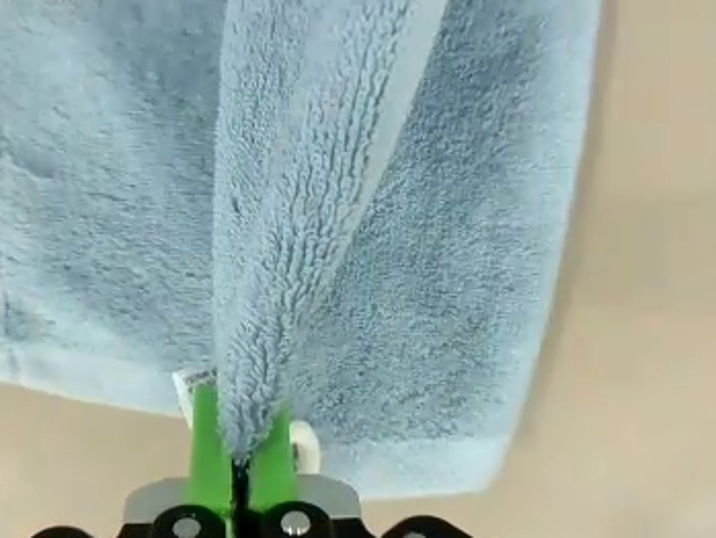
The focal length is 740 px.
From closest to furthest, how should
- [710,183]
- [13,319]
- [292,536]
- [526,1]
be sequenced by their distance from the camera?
[292,536]
[526,1]
[710,183]
[13,319]

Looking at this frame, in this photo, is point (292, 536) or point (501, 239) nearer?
point (292, 536)

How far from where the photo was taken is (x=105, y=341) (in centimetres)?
22.9

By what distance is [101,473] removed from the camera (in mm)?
255

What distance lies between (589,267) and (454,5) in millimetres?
87

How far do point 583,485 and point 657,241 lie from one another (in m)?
0.094

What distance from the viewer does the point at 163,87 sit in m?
0.193

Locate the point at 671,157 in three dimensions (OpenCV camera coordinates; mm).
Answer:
(91, -31, 201)

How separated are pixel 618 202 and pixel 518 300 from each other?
0.136 ft

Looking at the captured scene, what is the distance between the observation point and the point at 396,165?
0.196m

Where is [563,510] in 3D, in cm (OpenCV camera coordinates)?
(7.7, 8.8, 25.8)

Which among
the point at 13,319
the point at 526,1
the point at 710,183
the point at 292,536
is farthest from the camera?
the point at 13,319

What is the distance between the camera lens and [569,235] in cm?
21.1

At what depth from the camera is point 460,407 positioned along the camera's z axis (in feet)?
0.772

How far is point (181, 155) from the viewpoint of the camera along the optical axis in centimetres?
20.2

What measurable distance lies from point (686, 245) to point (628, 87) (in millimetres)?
53

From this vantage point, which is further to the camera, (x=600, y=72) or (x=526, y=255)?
(x=526, y=255)

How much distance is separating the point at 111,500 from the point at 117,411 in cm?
4.4

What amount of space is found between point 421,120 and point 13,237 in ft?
0.421

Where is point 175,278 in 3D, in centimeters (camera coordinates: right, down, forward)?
(-5.4, 0.3, 21.9)

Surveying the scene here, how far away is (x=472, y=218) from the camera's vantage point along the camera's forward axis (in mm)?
206

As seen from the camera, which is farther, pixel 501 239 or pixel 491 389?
pixel 491 389

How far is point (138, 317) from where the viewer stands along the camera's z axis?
0.737 feet
